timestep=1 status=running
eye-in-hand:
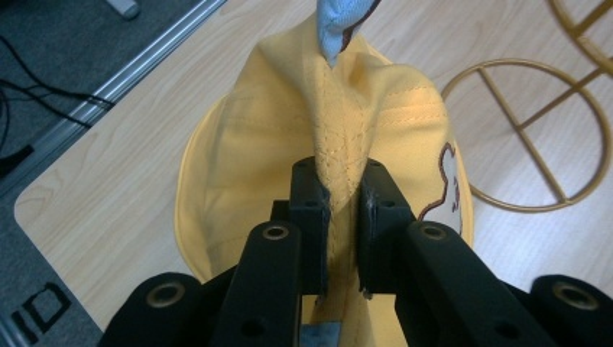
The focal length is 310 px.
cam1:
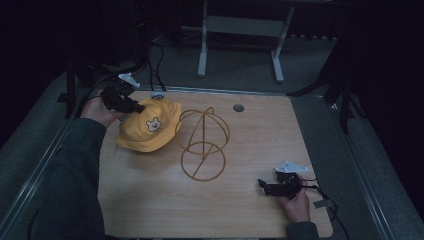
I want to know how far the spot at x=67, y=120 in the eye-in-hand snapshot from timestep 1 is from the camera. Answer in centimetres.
107.0 cm
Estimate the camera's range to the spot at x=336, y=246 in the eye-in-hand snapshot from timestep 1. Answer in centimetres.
9.2 cm
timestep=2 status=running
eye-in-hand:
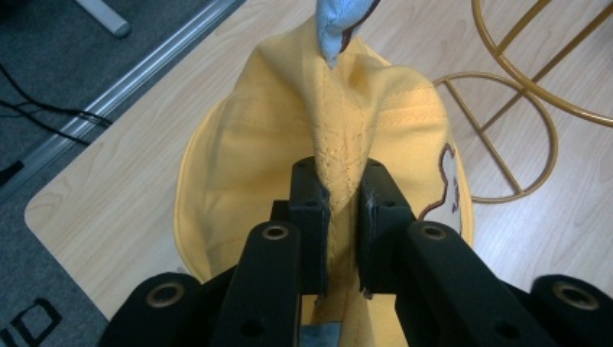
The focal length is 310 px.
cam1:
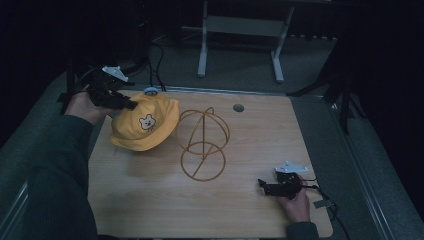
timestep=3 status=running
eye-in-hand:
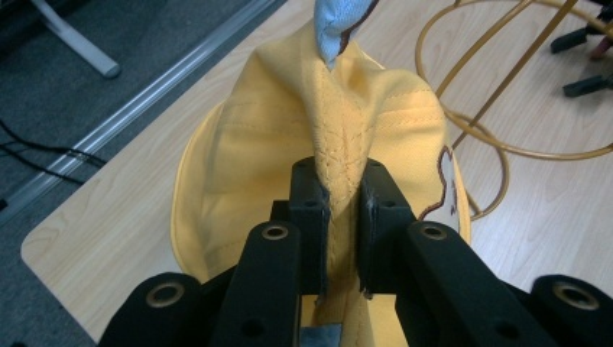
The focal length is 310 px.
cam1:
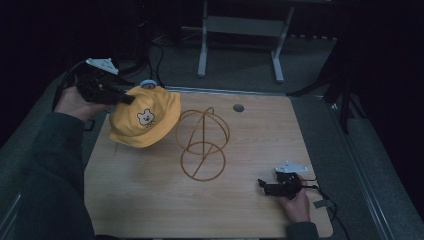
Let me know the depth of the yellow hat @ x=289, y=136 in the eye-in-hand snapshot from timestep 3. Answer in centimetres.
14.7 cm
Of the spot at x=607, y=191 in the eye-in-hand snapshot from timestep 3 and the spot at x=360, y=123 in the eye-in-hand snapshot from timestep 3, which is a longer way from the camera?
the spot at x=607, y=191 in the eye-in-hand snapshot from timestep 3
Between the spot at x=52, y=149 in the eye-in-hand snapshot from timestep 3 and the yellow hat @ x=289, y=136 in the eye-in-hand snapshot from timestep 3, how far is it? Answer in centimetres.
134.9 cm
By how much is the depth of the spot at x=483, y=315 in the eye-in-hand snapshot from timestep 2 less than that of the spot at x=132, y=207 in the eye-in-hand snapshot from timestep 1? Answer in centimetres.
26.9 cm
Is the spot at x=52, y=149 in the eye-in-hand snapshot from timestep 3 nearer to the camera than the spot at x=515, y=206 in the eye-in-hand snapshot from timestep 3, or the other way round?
the spot at x=515, y=206 in the eye-in-hand snapshot from timestep 3
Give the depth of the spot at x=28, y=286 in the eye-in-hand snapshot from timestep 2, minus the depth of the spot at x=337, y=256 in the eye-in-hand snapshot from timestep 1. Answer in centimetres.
83.6 cm
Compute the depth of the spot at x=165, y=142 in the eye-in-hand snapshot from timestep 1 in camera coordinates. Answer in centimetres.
33.5 cm
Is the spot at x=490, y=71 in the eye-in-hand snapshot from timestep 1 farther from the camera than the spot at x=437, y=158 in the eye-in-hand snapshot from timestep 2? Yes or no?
yes
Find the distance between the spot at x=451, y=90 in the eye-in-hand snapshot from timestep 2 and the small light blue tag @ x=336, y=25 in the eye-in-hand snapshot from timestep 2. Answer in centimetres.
32.3 cm
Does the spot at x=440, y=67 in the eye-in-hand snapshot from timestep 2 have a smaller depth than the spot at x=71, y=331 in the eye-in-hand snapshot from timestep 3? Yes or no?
yes
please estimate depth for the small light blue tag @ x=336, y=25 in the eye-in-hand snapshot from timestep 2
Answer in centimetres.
9.4 cm
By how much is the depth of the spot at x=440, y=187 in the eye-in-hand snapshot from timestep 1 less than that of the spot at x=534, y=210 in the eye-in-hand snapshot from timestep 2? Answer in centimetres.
17.9 cm
